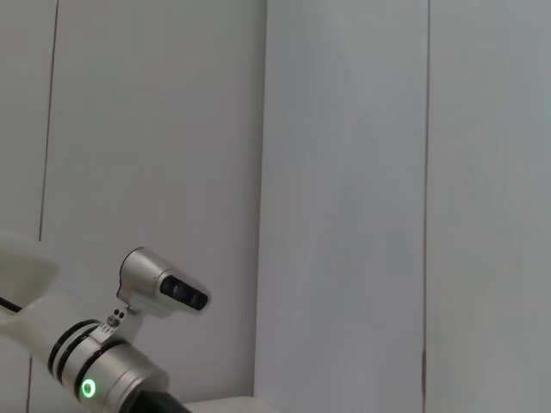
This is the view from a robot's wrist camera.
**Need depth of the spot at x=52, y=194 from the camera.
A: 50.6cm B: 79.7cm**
B

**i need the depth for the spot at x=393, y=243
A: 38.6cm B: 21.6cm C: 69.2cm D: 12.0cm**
C

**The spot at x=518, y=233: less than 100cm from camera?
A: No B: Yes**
B

